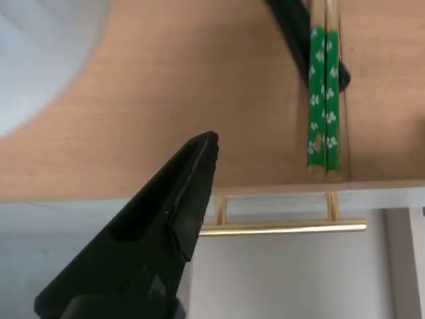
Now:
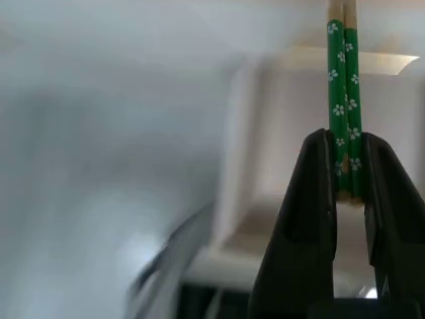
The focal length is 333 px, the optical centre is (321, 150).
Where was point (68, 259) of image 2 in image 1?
out of view
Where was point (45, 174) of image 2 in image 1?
out of view
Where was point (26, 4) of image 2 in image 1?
out of view
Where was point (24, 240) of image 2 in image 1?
out of view
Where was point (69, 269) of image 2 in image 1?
out of view
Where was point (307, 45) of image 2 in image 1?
[215, 225]
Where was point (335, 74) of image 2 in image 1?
moved
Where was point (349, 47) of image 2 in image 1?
moved
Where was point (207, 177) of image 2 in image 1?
out of view
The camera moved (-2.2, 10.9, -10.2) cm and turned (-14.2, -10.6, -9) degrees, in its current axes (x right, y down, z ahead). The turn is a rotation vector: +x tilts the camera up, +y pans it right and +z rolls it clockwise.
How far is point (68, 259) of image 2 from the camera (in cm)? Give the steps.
In image 1: out of view, so can't triangulate
Estimated depth ≈ 117.0 cm
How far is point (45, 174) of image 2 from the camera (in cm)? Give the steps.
In image 1: out of view, so can't triangulate
Estimated depth ≈ 111.2 cm
